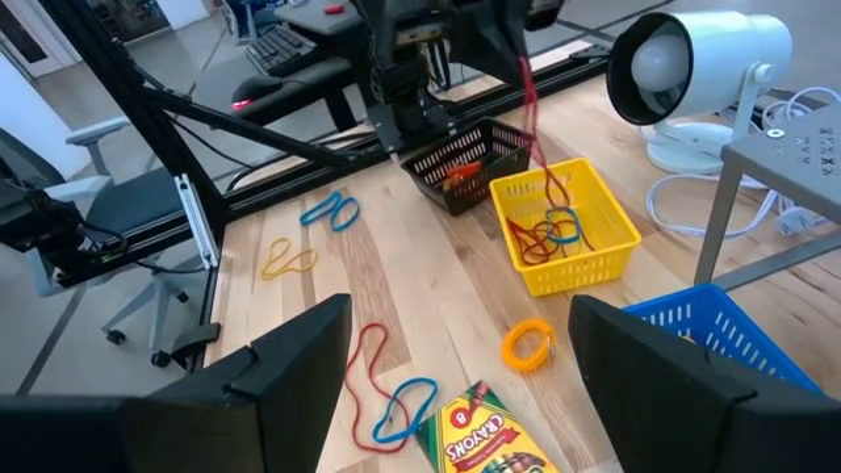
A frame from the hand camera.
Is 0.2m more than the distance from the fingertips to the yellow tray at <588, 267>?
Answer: no
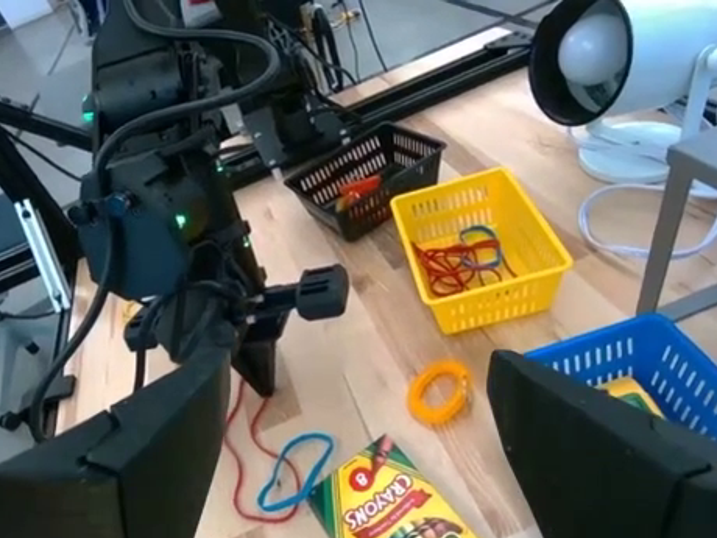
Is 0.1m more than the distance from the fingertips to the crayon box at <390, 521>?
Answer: no
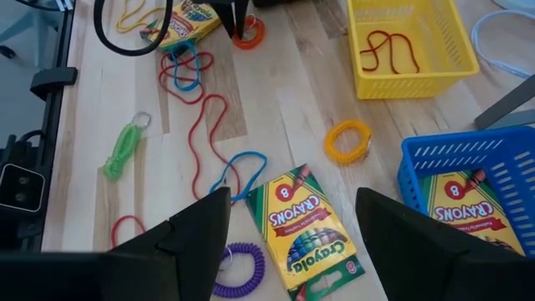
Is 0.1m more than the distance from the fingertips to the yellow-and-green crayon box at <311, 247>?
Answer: no
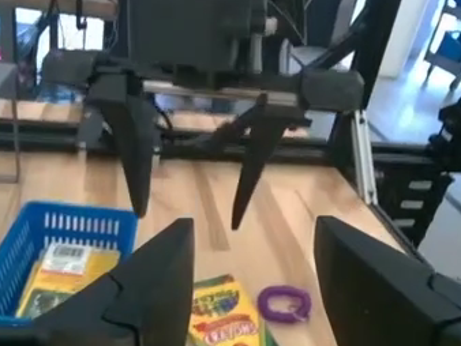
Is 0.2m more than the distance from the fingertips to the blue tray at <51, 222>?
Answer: no
